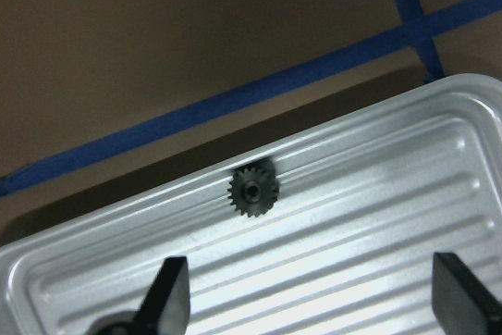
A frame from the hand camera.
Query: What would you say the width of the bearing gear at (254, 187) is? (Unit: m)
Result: ~0.022 m
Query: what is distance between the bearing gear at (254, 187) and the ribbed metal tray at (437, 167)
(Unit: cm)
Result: ~8.3 cm
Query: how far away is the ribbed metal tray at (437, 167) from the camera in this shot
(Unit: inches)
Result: ~7.7 in
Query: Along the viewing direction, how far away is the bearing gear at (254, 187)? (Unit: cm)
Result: ~19.4 cm
